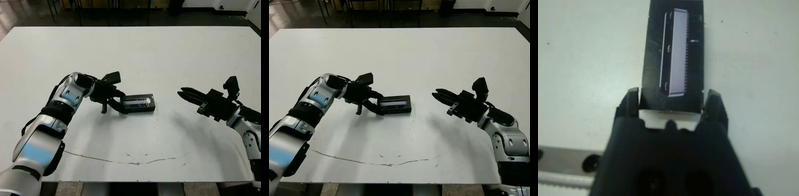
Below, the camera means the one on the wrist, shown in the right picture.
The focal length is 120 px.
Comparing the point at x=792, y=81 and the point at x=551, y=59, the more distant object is the point at x=551, y=59.
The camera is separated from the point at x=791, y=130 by 4.4 in.
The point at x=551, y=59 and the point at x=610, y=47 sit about 3.0 in from each other.
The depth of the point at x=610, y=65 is 5.5 in.
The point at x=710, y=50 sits 5.4 in from the camera.
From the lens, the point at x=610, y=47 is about 5.7 in away.
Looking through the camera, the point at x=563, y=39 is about 6.0 in away.
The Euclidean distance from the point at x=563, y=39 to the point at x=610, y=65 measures 3.1 in.
